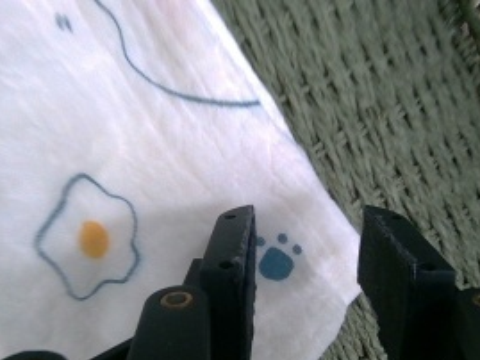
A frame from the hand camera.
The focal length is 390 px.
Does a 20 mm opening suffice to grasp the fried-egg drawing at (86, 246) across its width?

no

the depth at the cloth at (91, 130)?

The estimated depth of the cloth at (91, 130) from the camera is 12.4 cm.

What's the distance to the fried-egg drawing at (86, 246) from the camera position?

From where the picture was taken, the fried-egg drawing at (86, 246) is about 12.3 cm away.

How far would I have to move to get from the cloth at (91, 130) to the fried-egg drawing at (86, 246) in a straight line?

distance from the cloth at (91, 130) to the fried-egg drawing at (86, 246) is roughly 3.7 cm

